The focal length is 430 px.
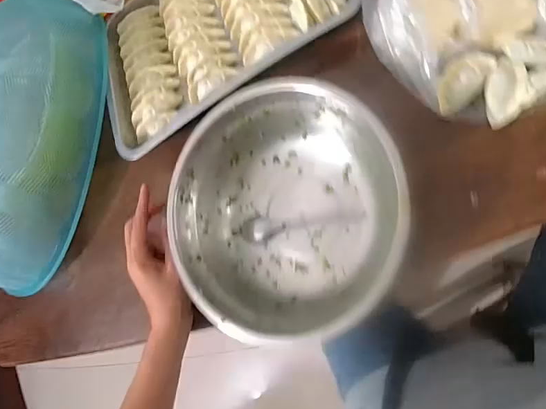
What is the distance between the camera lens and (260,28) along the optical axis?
1.502 ft

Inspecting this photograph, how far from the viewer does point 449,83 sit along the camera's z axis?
1.173 feet

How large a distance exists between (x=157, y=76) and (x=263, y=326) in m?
0.344

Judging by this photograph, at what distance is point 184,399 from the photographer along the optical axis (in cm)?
129.8

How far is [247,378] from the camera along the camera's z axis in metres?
1.272

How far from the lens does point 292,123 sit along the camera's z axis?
1.394 feet

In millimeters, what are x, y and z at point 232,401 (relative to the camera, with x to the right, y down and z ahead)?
(-170, 634, 1289)

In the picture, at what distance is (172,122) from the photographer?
503 mm

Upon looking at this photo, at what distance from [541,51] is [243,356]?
1174 mm

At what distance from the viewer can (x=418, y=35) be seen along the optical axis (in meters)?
0.319

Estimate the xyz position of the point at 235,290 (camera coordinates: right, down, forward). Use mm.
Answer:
(-41, 86, 428)

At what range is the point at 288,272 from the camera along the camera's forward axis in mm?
434

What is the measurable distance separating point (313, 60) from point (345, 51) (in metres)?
0.038

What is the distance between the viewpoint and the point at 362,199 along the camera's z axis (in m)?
0.409

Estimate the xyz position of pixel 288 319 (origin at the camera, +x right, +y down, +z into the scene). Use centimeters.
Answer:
(1.1, 10.6, 38.4)
